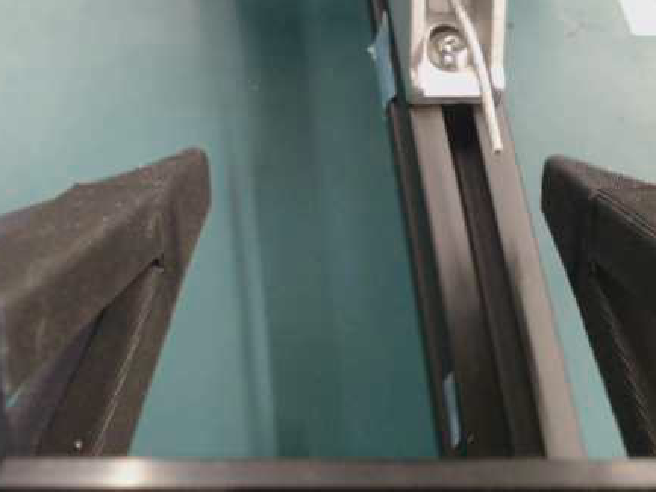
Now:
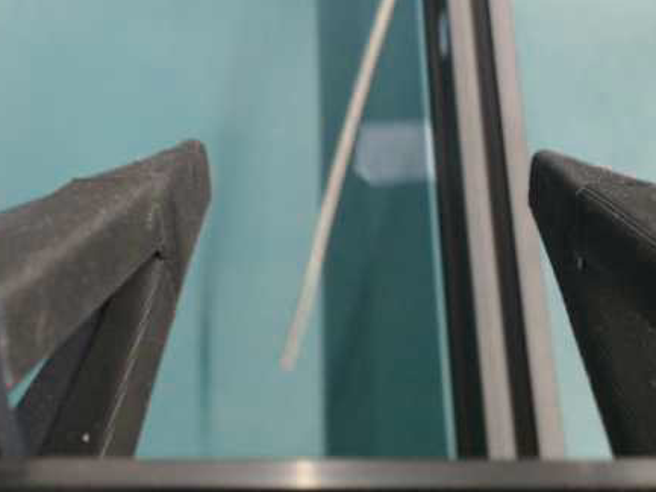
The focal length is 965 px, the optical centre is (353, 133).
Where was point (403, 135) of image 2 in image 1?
out of view
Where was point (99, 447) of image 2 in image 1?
on the gripper
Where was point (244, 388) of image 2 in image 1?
out of view
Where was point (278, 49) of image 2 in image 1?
[215, 427]
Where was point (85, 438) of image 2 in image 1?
on the gripper
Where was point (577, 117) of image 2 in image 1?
out of view
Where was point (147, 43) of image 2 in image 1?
hidden
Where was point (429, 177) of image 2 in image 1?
out of view
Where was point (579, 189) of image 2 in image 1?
on the gripper
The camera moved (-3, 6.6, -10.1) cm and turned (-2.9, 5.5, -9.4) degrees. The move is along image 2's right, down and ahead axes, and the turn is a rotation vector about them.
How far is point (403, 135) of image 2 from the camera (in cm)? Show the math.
Same point in image 1: out of view, so can't triangulate
Depth ≈ 28.7 cm
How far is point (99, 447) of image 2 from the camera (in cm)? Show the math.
Same point in image 1: it moves with the camera, so can't triangulate
Depth ≈ 12.2 cm
